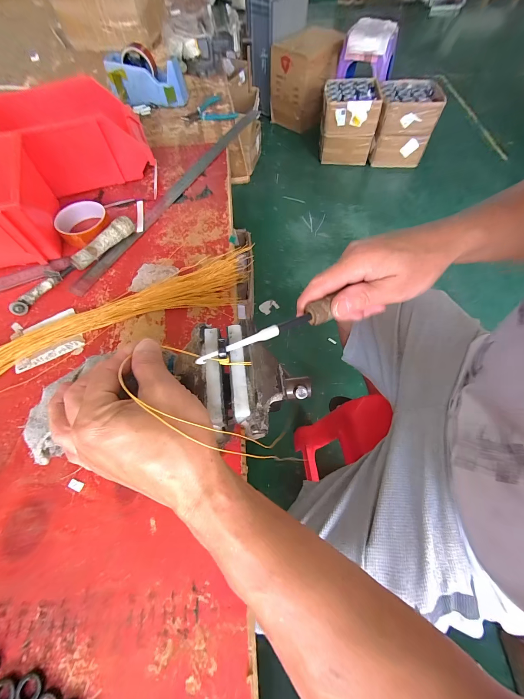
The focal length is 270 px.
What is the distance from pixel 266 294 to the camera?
55.31 inches

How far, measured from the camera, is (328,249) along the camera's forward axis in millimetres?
1511

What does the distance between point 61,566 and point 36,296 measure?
360mm

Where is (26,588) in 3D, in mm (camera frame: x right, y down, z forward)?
(-222, 225, 256)

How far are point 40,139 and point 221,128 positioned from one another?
0.47 m

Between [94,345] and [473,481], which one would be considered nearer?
[473,481]

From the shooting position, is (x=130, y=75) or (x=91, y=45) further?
(x=91, y=45)

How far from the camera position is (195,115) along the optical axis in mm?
764

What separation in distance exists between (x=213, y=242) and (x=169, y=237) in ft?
0.27

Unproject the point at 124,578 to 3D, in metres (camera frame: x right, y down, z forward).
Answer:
(-0.131, 0.218, 0.259)

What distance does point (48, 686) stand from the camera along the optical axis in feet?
0.74

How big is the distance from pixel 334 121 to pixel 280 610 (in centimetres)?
226.1

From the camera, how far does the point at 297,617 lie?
5.76 inches

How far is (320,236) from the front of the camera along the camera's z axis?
157.3 centimetres

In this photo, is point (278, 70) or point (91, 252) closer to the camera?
point (91, 252)

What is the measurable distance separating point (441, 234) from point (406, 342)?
0.31 meters

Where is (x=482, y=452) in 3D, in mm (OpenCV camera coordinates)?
(239, 112, 295)

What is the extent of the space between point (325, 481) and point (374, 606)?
301mm

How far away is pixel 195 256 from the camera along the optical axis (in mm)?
453

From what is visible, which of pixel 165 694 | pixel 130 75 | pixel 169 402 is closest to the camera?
pixel 169 402

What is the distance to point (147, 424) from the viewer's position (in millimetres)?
160

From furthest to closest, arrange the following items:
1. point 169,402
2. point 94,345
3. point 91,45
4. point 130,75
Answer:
point 91,45 → point 130,75 → point 94,345 → point 169,402

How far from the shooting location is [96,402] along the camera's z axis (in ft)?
0.55
